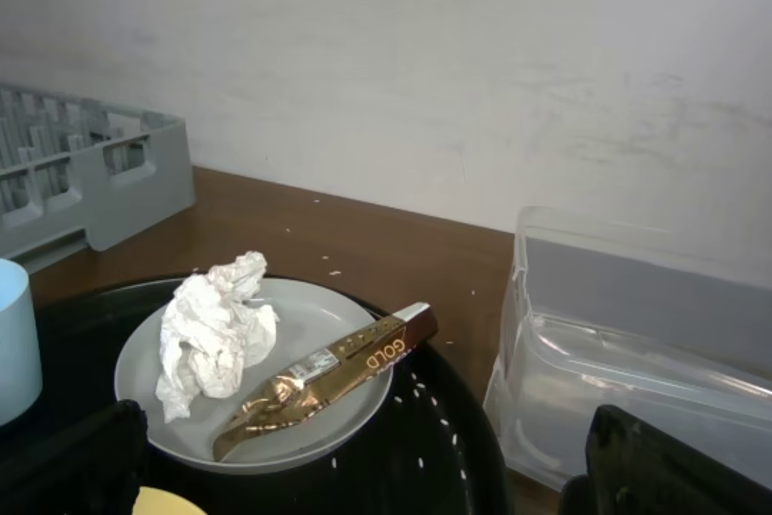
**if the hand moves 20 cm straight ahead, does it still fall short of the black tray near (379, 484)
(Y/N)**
N.

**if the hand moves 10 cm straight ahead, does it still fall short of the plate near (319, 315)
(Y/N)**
Y.

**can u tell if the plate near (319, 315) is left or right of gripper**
Hmm, left.

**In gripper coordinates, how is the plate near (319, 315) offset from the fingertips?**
It's 4.1 cm left, 14.0 cm down and 26.8 cm forward.

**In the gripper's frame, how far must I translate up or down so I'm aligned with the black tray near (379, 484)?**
It's 16.5 cm down in the gripper's frame.

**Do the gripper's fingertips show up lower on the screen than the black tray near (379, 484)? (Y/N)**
N.

